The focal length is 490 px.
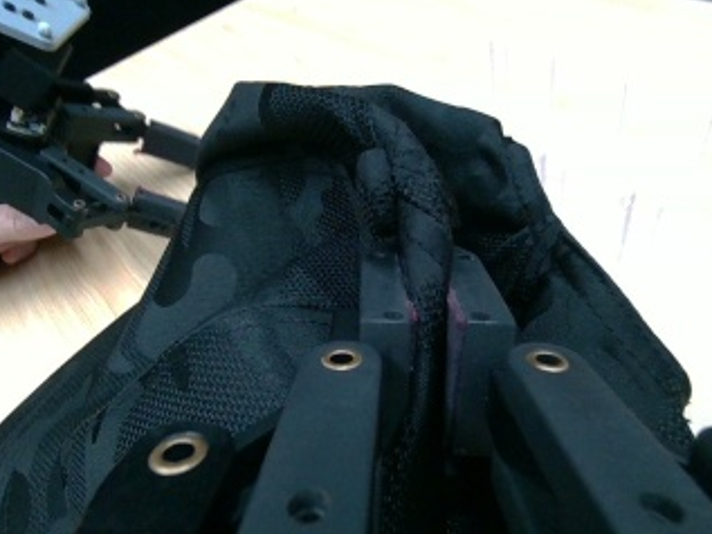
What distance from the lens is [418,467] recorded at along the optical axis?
78mm

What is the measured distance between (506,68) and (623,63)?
8.2 cm

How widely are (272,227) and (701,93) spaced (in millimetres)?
328

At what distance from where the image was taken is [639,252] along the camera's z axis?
0.242m

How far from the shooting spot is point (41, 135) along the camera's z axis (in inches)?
9.48

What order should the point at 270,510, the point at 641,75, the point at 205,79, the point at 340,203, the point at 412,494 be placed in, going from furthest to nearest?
the point at 205,79
the point at 641,75
the point at 340,203
the point at 412,494
the point at 270,510

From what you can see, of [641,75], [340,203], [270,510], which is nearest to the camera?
[270,510]

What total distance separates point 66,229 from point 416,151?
207mm

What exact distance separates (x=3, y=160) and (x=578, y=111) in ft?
1.072

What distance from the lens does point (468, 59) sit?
0.383 metres

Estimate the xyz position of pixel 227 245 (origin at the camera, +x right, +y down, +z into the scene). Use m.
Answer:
(-0.032, -0.005, 0.124)

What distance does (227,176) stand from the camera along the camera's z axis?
0.136m

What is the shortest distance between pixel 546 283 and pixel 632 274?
150mm

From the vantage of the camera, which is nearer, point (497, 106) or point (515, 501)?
point (515, 501)

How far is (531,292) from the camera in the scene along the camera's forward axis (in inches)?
4.56

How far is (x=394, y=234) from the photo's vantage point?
98mm

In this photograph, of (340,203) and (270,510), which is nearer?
(270,510)

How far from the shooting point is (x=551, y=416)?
59mm

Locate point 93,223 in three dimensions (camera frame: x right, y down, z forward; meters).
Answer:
(-0.129, -0.022, 0.245)

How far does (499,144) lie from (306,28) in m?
0.412

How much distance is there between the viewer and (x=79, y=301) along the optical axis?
29.2cm

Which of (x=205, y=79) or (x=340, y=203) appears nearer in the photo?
(x=340, y=203)

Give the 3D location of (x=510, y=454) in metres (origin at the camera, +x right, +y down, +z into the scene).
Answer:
(0.022, 0.026, 0.068)
